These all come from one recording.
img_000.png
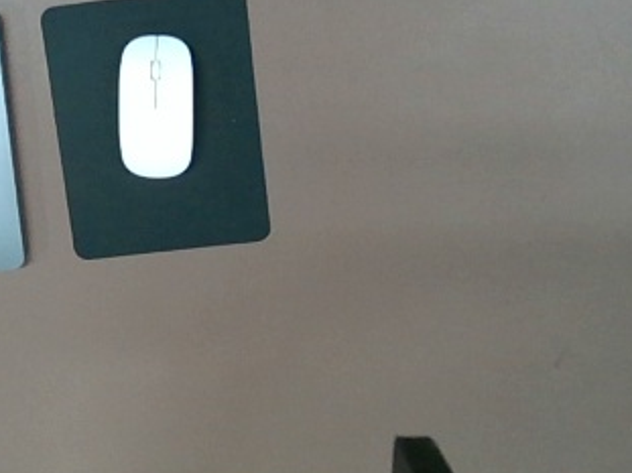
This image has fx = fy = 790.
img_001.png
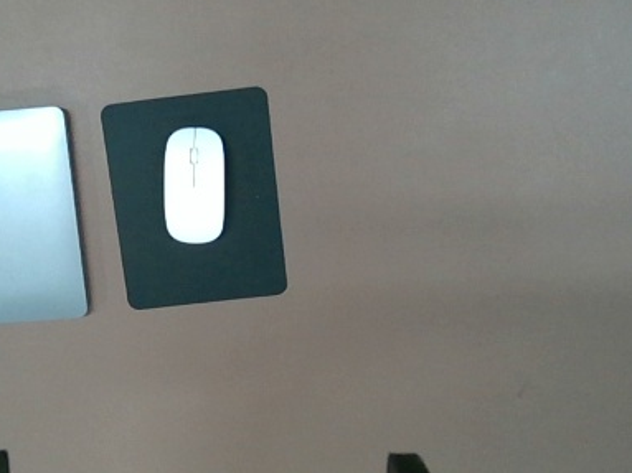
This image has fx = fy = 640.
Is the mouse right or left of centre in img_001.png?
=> left
